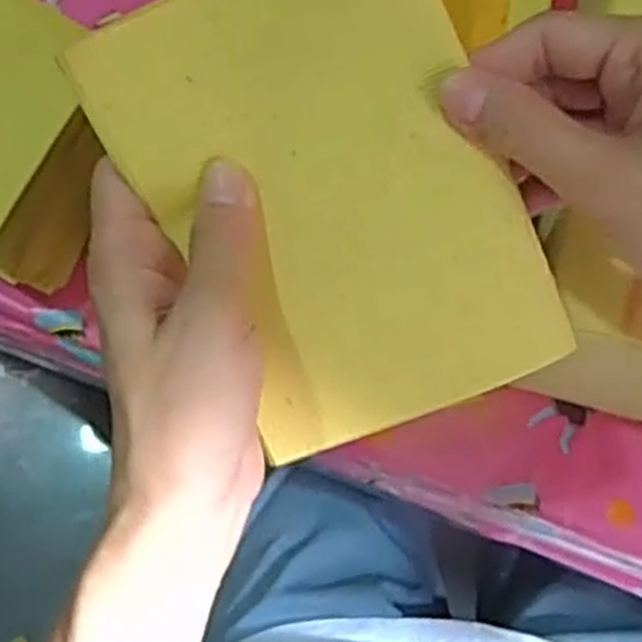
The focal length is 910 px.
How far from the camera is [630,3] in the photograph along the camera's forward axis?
41.4cm

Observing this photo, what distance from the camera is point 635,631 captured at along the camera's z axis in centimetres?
61.2

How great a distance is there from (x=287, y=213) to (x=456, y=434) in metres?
0.206

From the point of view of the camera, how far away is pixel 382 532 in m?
0.656

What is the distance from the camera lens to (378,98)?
294 mm

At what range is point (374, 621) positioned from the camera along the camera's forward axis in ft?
2.000

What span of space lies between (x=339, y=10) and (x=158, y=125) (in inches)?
2.73

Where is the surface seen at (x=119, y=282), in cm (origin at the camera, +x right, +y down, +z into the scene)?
(-6.3, -1.2, 28.3)

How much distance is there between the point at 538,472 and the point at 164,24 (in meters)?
0.299

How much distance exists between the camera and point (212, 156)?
0.990 feet

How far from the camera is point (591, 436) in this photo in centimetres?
47.7

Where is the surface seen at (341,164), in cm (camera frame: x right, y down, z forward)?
(0.7, -5.3, 30.2)

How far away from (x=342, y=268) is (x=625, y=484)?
23.7cm

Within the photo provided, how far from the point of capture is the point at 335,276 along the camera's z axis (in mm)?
314

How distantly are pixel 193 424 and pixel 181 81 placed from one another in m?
0.111

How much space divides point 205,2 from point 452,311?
0.130 m

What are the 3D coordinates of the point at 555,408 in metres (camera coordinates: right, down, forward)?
(0.121, 0.044, 0.479)

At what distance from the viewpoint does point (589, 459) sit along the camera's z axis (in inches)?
18.64
